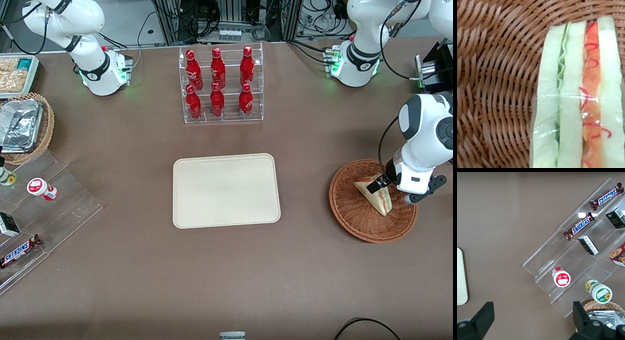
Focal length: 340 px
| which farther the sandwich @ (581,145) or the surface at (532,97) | The surface at (532,97). |
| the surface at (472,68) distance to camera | 27 cm. |
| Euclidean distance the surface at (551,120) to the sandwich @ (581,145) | 2 cm. |
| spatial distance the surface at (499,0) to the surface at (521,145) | 11 cm. |
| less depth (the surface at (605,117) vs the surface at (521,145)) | The surface at (605,117). |
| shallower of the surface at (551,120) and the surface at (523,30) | The surface at (551,120). |
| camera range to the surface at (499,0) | 25 cm. |
